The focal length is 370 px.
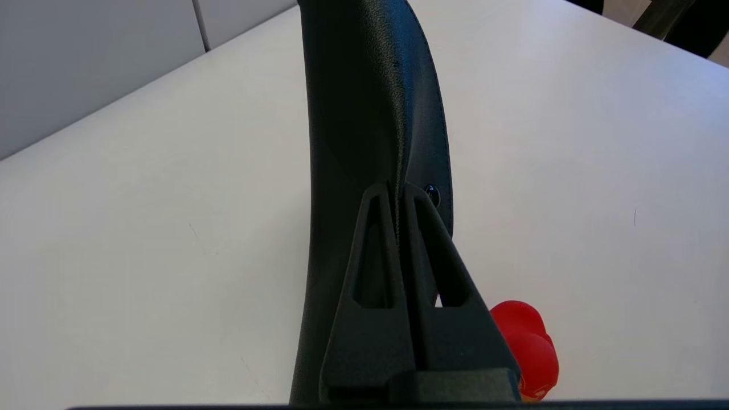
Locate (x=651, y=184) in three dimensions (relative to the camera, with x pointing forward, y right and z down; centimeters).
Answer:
(29.7, 23.0, -2.1)

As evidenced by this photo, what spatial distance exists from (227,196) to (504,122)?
0.768ft

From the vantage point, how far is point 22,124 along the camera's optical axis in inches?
9.46

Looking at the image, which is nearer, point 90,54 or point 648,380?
point 648,380

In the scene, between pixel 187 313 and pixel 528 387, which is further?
pixel 187 313

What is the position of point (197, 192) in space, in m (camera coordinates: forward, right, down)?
(0.245, -0.116, -0.012)

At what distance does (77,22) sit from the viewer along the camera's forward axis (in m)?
0.236

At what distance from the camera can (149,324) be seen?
0.639 feet

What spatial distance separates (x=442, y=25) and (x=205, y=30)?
0.240 m

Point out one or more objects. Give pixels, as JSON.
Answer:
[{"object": "tiny snap stud", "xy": [431, 193]}, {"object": "glasses case", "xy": [365, 114]}]

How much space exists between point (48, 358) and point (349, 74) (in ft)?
0.664

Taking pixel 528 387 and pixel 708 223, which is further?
pixel 708 223

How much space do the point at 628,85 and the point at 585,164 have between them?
143 mm

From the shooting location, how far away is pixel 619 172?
0.301 m

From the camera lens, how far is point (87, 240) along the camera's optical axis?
217 millimetres

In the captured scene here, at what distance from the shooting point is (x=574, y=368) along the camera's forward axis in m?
0.207

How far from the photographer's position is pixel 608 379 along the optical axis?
206 millimetres

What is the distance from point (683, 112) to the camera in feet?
1.169
